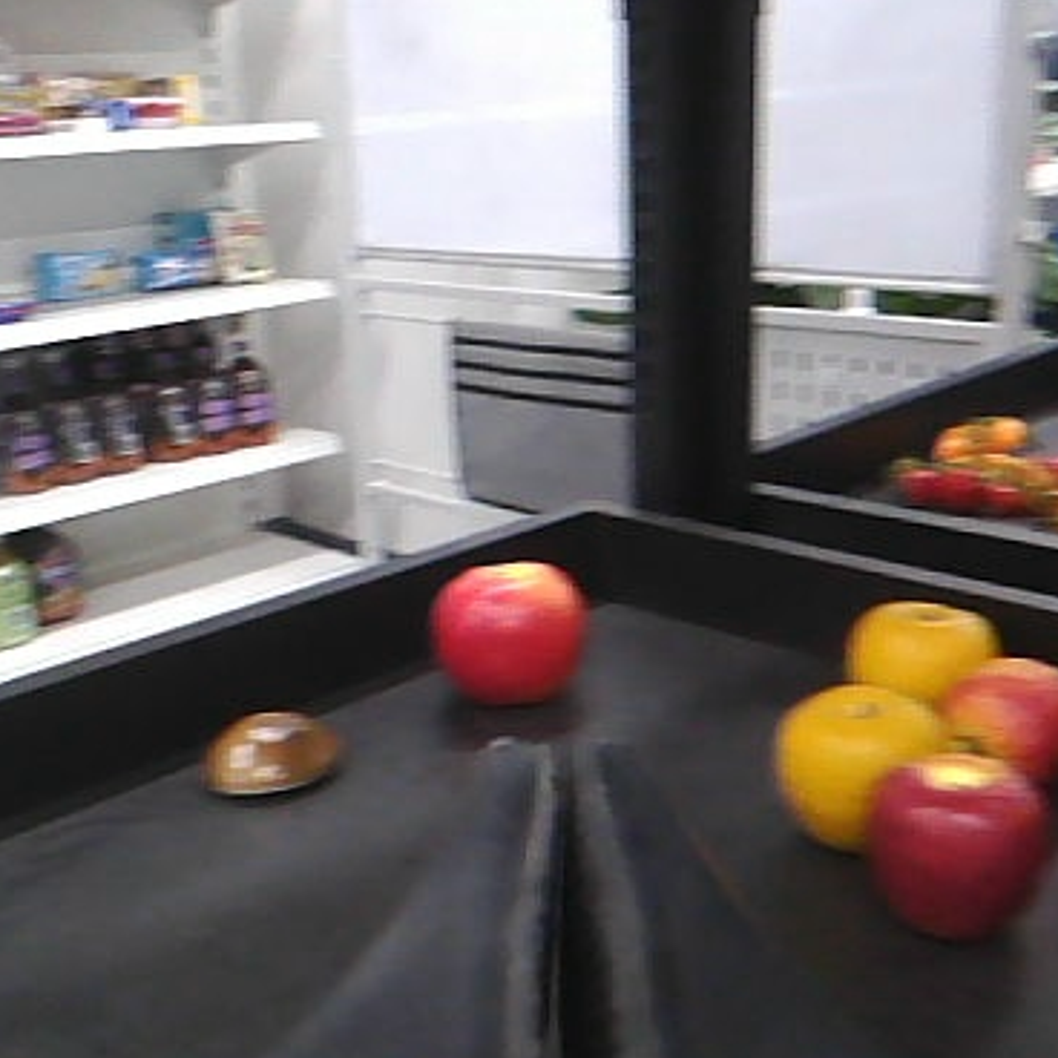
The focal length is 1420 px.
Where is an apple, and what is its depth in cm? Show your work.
Location: (958, 826)
Edge pixels: (927, 933), (986, 756)
Size in pixels = sqrt((986 - 927)^2 + (933 - 756)^2) = 187 px
Physical size: about 8.3 cm
Depth = focal length * physical size / size in pixels = 1420 * 8.3 / 187 = 63.0 cm
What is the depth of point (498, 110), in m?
2.092
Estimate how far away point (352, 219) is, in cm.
238.5
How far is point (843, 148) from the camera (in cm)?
167.0
